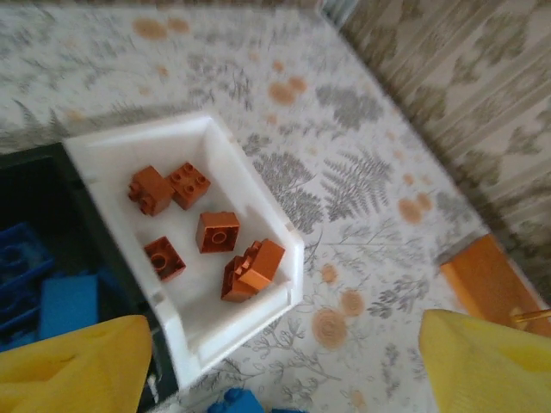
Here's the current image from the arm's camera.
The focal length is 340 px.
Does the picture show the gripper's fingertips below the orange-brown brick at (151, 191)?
yes
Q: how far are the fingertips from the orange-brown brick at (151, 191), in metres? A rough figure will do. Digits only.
0.22
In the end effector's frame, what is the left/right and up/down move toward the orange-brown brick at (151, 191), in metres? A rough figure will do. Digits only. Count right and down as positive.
(-0.11, 0.04)
